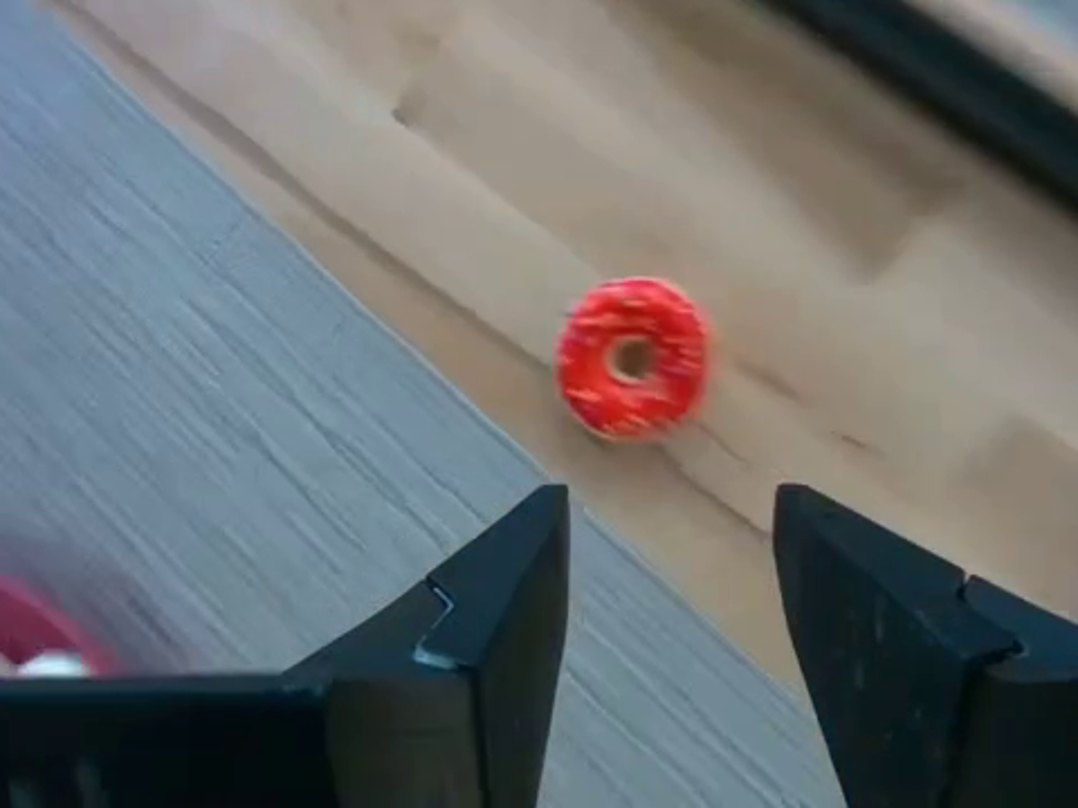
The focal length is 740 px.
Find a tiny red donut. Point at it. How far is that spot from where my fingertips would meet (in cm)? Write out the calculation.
Where the fingertips would meet: at (689, 529), depth ≈ 10.9 cm
Tiny red donut: at (632, 351), depth ≈ 21.2 cm
Ahead = object depth − fingertip depth = 21.2 − 10.9 = 10.3 cm
Right of the fingertips ≈ -0.7 cm
Down from the fingertips ≈ -3.4 cm
Straight-line distance = √(ahead² + right² + down²) = √(10.3² + (-0.7)² + (-3.4)²) = 10.9 cm
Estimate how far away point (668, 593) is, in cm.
22.9
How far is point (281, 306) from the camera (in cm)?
25.1
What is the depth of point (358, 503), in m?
0.246
